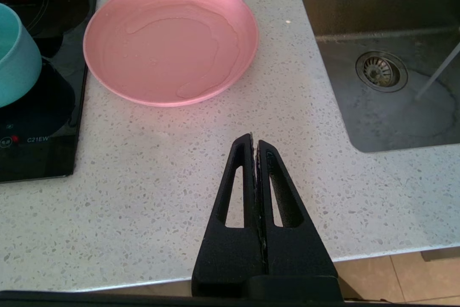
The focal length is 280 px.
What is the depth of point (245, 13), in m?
0.353
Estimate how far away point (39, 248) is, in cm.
25.1
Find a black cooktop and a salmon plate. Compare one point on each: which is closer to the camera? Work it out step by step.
Black cooktop: pixel (11, 149), depth ~ 28.6 cm
Salmon plate: pixel (171, 49), depth ~ 35.2 cm
Compare the depths: 28.6 < 35.2
Closer: black cooktop
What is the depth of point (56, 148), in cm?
28.9
